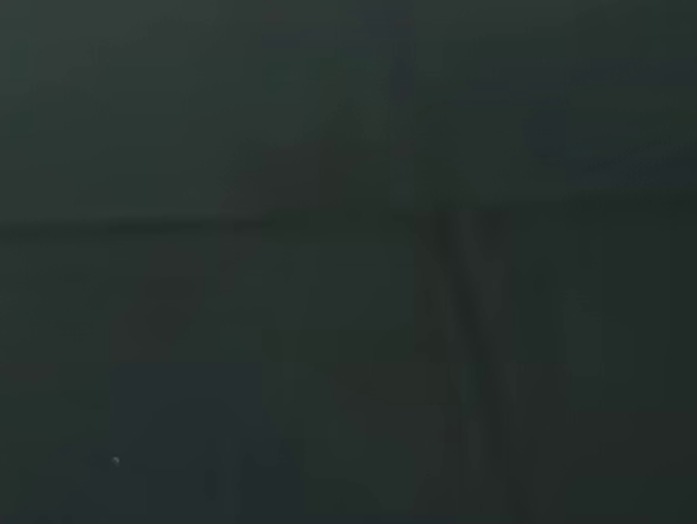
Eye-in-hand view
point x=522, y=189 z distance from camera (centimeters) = 85.5
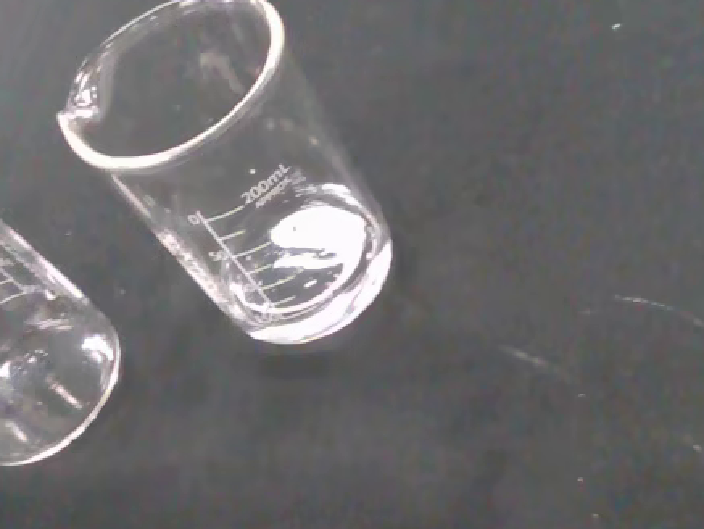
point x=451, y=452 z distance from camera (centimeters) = 28.2
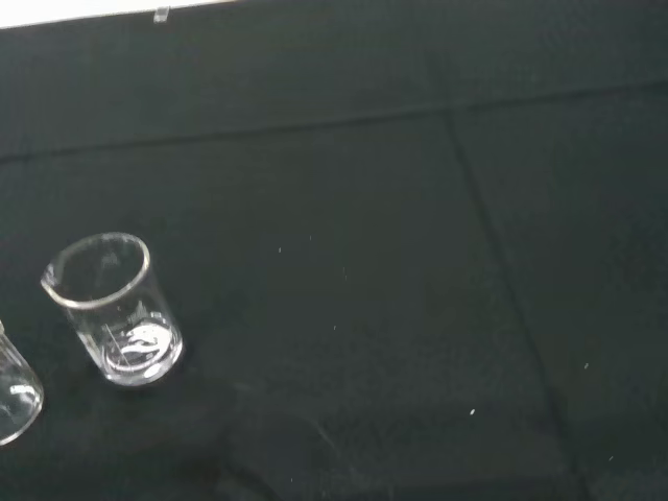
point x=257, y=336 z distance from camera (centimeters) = 49.2
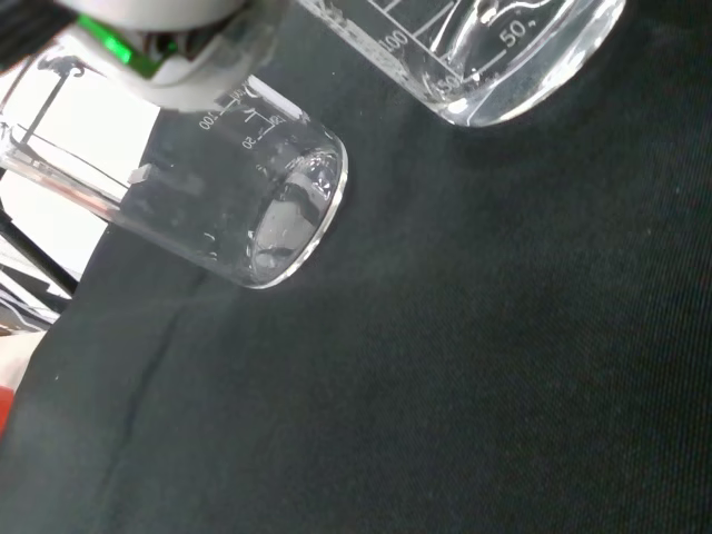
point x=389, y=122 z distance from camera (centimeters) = 22.0
